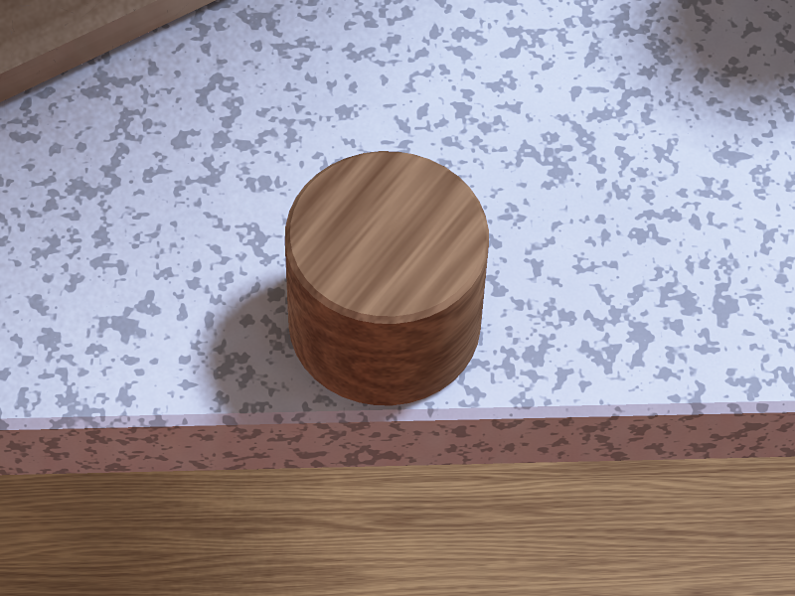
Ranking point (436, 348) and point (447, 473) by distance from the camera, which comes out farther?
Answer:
point (447, 473)
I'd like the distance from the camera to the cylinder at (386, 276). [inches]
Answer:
20.0 inches
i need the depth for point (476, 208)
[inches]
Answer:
20.4 inches
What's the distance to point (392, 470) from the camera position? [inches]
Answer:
62.0 inches
